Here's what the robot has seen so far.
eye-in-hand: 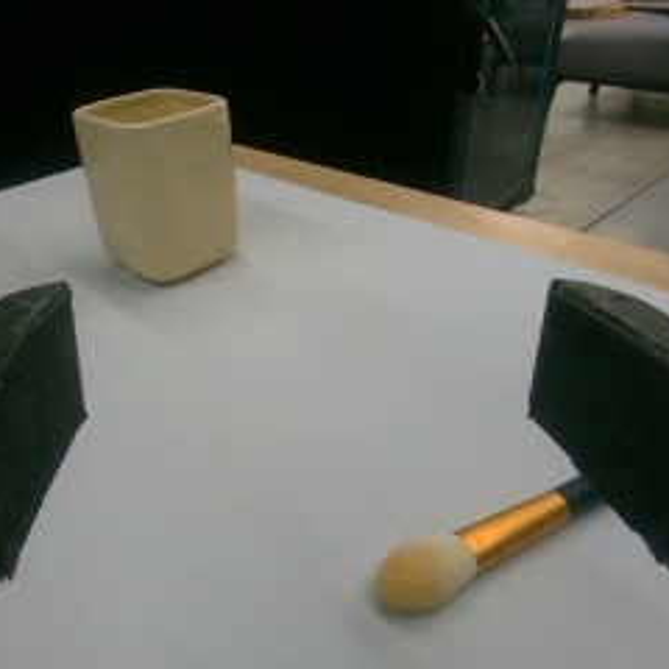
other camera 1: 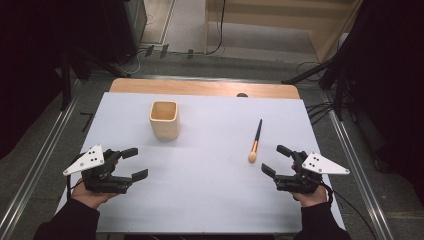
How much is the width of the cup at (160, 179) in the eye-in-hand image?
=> 9.8 cm
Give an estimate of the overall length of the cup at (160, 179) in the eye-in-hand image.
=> 14.0 cm
